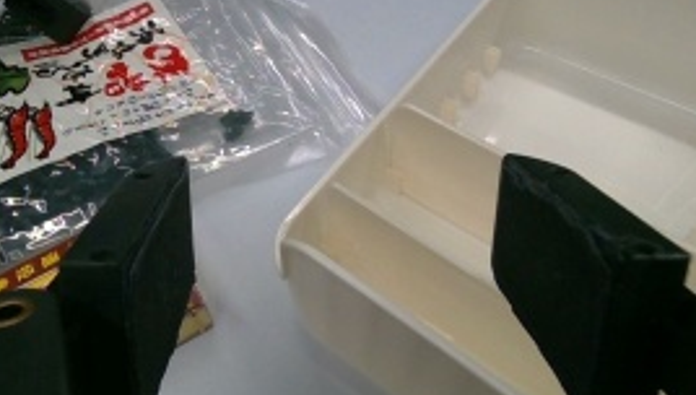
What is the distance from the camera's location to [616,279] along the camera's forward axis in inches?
2.85

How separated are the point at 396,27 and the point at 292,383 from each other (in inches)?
8.80

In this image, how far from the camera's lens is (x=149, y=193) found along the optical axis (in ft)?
0.268

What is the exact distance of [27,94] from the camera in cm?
27.6

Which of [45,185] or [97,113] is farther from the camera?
[97,113]

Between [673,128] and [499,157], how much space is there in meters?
0.142

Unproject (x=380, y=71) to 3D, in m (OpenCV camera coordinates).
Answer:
(0.018, -0.074, 0.328)

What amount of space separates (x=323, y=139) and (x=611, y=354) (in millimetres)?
232

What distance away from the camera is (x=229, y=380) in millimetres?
227

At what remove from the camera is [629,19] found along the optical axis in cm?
29.2

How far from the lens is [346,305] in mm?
171

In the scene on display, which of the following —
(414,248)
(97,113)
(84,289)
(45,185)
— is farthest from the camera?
(97,113)

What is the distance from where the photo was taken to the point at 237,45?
1.105ft

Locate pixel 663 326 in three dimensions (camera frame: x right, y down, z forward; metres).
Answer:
(0.039, 0.016, 0.075)

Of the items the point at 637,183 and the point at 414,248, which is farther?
the point at 637,183

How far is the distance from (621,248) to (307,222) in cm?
15.0

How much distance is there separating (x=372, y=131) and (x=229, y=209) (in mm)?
85

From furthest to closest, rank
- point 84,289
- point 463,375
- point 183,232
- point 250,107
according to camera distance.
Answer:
1. point 250,107
2. point 463,375
3. point 183,232
4. point 84,289

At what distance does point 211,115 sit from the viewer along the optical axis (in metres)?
0.303

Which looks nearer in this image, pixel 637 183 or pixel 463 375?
pixel 463 375

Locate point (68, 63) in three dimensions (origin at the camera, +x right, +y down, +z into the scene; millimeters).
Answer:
(-154, -74, 294)

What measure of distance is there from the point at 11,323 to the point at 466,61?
0.265m

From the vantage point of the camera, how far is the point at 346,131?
0.302 metres
